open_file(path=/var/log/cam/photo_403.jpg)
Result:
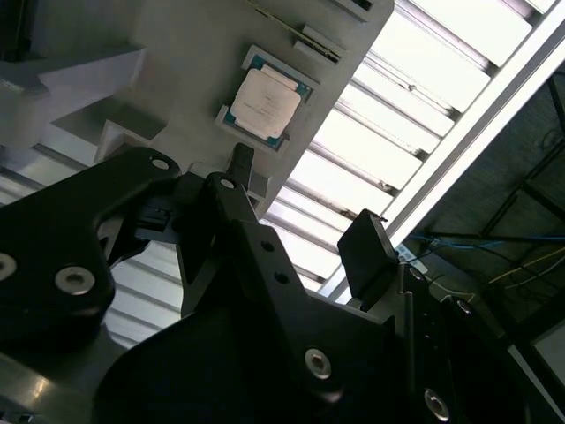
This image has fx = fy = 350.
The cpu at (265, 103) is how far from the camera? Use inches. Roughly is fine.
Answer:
Around 10 in
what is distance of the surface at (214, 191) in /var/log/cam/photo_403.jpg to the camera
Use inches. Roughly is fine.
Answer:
Around 4 in
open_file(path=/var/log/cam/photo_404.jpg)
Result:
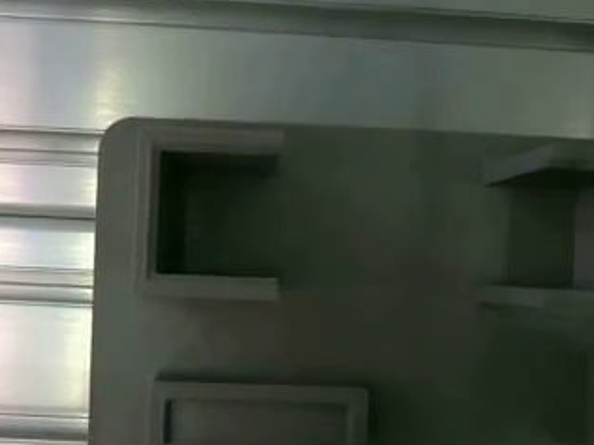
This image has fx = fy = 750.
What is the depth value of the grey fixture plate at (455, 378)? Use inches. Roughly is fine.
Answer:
Around 8 in
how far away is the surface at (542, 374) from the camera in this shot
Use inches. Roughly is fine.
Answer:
Around 8 in
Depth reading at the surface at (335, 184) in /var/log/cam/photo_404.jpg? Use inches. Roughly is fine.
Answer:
Around 8 in
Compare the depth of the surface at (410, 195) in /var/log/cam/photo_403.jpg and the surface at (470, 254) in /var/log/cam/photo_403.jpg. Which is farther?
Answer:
The surface at (470, 254) in /var/log/cam/photo_403.jpg
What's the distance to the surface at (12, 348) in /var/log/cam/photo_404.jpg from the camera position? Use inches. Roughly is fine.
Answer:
Around 8 in
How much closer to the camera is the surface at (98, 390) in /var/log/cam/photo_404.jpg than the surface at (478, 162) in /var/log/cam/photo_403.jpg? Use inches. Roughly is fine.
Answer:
38 in
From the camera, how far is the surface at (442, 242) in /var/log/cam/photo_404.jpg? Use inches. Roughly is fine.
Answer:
Around 8 in
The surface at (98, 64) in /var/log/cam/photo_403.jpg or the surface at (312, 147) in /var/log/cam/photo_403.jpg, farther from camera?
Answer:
The surface at (312, 147) in /var/log/cam/photo_403.jpg
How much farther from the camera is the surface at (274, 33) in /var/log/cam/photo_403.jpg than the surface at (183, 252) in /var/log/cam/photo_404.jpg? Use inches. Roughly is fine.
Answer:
2 in
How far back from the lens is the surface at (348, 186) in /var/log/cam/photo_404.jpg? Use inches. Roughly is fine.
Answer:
Around 8 in
